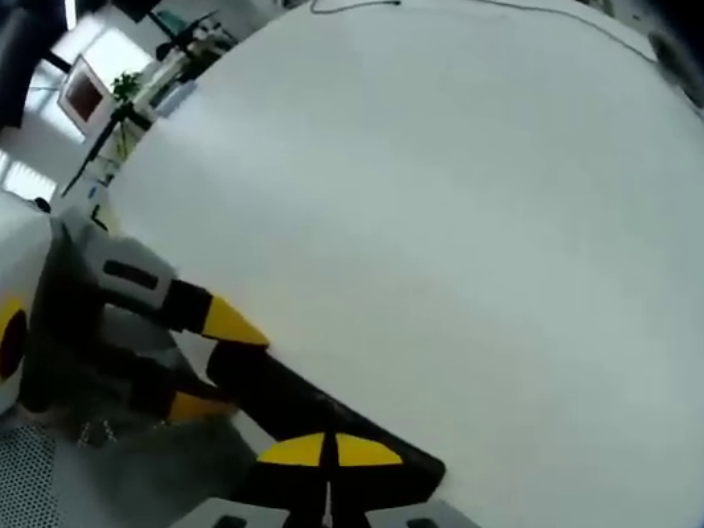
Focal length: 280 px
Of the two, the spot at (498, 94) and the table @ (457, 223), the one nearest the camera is the table @ (457, 223).
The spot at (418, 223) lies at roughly 16 cm from the camera.
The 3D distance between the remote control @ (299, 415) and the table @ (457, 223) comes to 13 cm.
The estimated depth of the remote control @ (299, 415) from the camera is 13 cm.
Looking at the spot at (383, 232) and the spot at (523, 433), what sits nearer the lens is the spot at (523, 433).
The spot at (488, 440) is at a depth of 10 cm.
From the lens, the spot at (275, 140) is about 24 cm away.
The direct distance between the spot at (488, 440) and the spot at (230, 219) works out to 23 cm.
